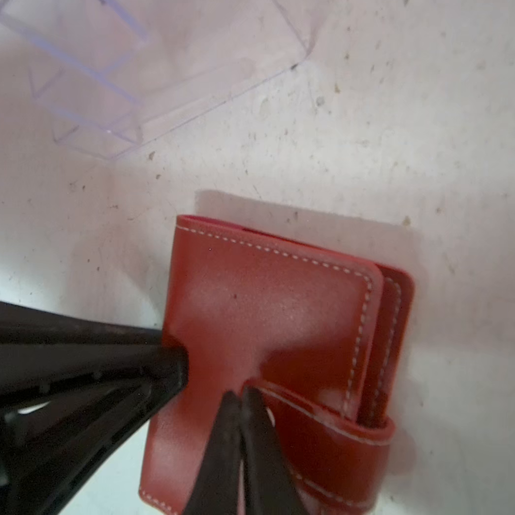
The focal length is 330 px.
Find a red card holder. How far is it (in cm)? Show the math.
Position in the image: (287, 316)
Edge pixels: (189, 366), (389, 394)
Size in pixels = sqrt((389 - 189)^2 + (394 - 366)^2) = 202 px
True size: about 6.4 cm
Distance from the camera = focal length * true size / size in pixels = 330 * 6.4 / 202 = 10.5 cm
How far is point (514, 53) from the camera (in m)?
0.085
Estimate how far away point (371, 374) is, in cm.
9.5
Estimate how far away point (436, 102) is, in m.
0.093
